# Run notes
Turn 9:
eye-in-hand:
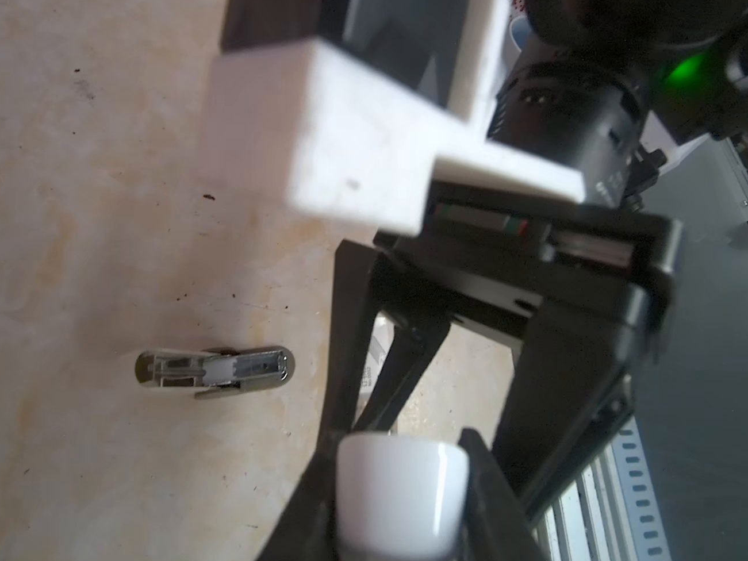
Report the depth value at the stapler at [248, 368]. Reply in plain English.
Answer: The camera is 0.270 m from the stapler at [248, 368].
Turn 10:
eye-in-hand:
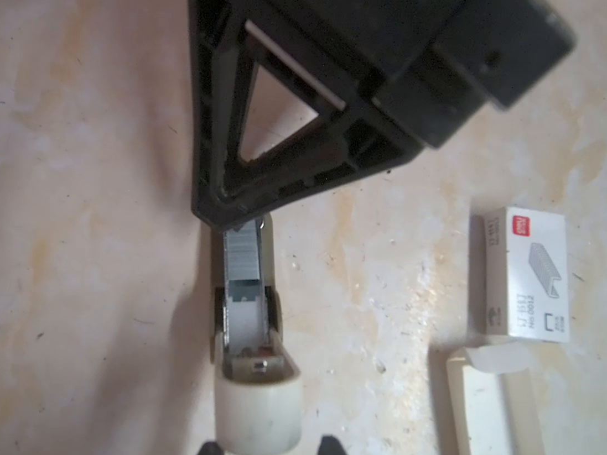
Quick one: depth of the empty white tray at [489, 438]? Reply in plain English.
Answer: Maybe 0.166 m.
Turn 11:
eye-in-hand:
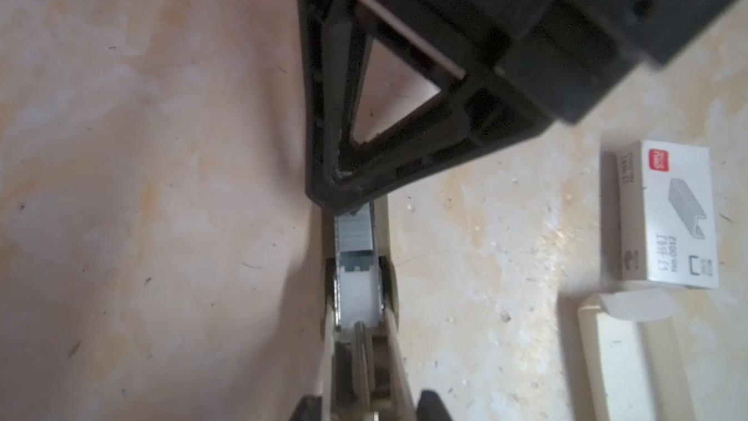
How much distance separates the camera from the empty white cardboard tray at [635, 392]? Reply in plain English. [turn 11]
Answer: 0.151 m or so.
